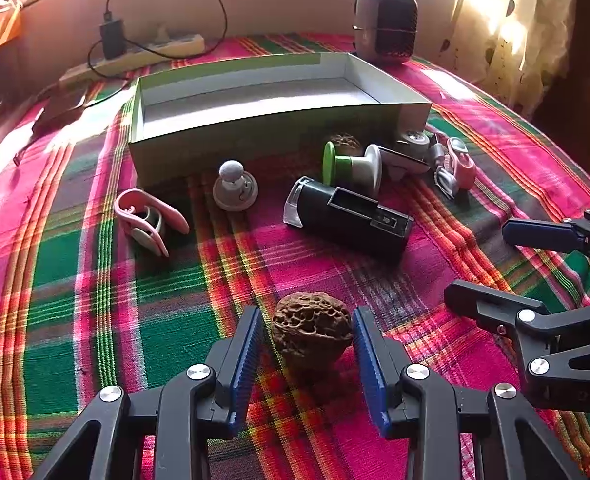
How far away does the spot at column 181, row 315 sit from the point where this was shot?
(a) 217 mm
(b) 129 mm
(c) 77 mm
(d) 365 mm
b
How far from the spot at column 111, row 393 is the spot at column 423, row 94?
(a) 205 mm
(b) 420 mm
b
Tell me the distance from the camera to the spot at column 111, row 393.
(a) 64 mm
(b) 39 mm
a
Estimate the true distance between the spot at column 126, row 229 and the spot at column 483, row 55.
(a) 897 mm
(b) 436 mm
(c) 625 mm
a
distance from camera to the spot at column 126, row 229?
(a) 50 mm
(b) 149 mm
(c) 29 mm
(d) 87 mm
b
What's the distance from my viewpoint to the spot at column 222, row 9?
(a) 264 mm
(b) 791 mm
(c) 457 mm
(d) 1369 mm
c
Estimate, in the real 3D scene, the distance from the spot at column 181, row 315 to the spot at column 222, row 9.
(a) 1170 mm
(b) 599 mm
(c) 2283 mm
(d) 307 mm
b
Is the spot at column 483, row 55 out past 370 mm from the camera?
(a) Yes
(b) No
a
